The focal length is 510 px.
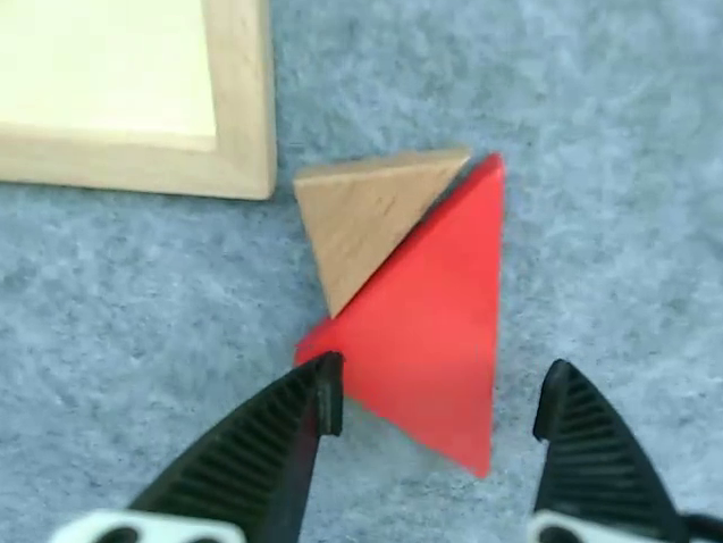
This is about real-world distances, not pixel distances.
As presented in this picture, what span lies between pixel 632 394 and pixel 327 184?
0.327 feet

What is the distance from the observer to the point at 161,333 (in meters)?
0.134

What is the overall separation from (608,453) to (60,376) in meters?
0.138

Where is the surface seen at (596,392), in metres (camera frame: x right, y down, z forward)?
(0.047, 0.024, 0.101)

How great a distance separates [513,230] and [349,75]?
48 millimetres

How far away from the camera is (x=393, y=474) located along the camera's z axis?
0.521 ft

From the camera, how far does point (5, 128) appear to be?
102 mm

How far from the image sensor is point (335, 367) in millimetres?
116

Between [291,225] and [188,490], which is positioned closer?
[188,490]

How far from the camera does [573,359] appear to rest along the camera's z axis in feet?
0.428

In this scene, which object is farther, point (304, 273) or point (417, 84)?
point (304, 273)

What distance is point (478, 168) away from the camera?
0.340 feet

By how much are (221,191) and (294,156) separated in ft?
0.055

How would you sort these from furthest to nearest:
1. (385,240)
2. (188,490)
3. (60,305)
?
1. (60,305)
2. (385,240)
3. (188,490)

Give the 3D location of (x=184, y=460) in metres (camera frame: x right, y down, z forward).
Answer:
(-0.030, 0.032, 0.087)

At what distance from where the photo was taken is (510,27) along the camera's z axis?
92mm

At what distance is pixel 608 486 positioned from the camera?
81mm

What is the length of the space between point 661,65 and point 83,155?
110 millimetres

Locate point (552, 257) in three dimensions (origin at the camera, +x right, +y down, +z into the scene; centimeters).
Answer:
(4.3, -0.3, 11.5)

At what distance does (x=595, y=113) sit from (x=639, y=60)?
0.011m

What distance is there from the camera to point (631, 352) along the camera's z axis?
12.8 centimetres

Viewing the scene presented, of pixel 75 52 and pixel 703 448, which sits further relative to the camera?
pixel 703 448

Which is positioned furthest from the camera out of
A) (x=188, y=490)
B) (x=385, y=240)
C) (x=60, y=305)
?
(x=60, y=305)
